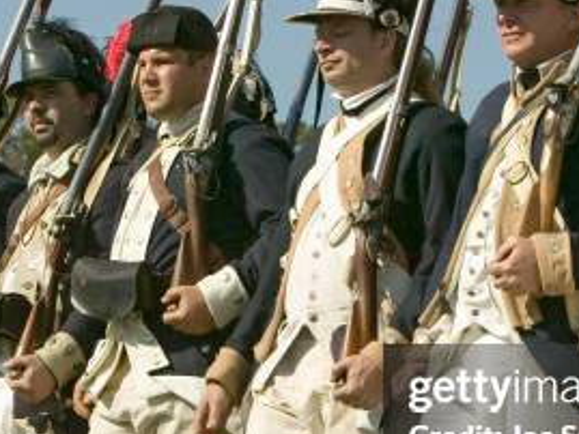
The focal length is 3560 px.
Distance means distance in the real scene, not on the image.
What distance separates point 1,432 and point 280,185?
53.4 inches

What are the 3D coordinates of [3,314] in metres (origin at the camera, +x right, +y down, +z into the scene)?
(-0.94, 0.32, 11.69)

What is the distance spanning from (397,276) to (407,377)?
464 mm

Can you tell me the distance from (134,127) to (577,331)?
3.08 metres

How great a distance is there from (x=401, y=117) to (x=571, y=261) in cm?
106

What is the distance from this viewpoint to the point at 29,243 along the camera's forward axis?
1212cm

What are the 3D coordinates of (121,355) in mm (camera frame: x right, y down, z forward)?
(-527, 436, 11156)

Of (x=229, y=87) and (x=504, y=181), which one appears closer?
(x=504, y=181)

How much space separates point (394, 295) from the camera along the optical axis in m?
10.0

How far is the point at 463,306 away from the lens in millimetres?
9543

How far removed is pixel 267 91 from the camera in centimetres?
1299

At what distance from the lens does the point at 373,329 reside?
9.83 m

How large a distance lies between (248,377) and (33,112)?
220 cm

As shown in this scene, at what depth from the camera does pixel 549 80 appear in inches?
378

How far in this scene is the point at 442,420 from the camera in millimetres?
9624

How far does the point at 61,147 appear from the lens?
12.4 m

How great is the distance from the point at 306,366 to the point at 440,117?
0.82 meters

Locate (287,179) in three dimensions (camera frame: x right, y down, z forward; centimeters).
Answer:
(-1, -12, 1113)

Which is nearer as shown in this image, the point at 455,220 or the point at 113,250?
the point at 455,220

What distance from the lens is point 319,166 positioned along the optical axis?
1046cm
